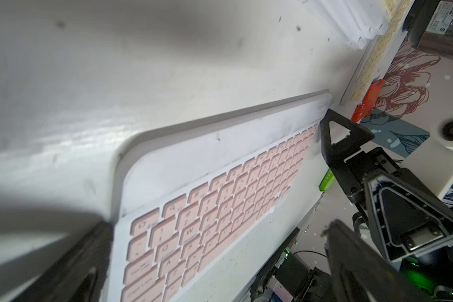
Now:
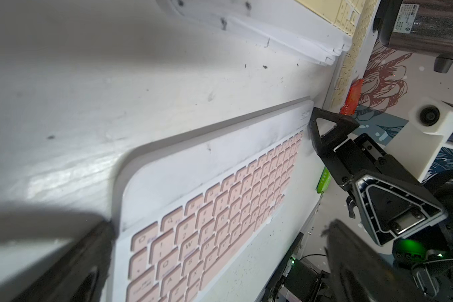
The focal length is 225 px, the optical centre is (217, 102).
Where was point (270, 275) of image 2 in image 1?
[263, 263]
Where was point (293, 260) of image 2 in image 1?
[287, 253]
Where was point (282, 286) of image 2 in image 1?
[273, 277]
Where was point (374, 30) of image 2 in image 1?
[404, 29]
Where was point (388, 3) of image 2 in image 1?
out of view
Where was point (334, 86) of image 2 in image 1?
[357, 78]
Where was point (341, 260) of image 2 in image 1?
on the gripper
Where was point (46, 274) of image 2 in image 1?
on the gripper
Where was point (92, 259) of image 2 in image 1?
on the gripper
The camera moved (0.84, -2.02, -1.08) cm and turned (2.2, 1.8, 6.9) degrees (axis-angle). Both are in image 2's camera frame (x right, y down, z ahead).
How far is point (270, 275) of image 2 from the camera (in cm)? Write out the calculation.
Same point in image 1: (263, 263)
Lens distortion: small, but non-square pixels can throw off triangulation
Estimated depth ≈ 45.8 cm
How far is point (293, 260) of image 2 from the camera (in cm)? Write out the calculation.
Same point in image 1: (287, 253)
Lens distortion: small, but non-square pixels can throw off triangulation
Estimated depth ≈ 53.4 cm
